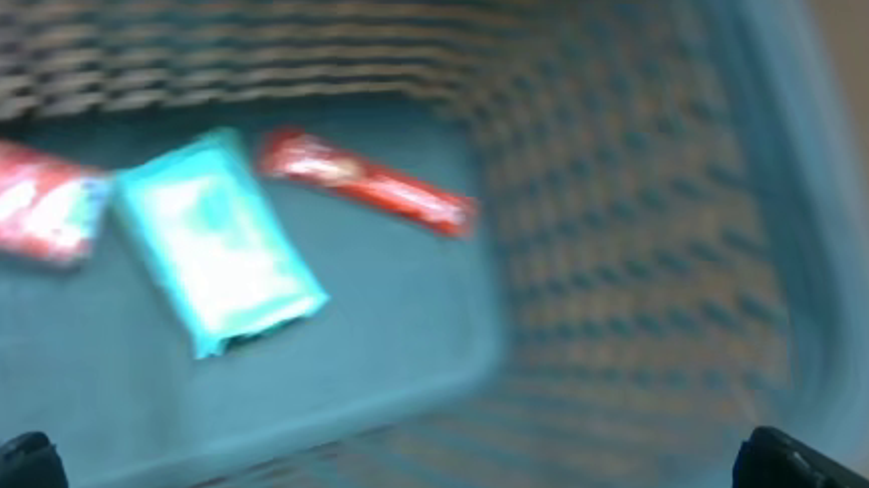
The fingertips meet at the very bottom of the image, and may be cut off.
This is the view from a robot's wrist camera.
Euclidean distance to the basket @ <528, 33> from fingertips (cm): 35.9
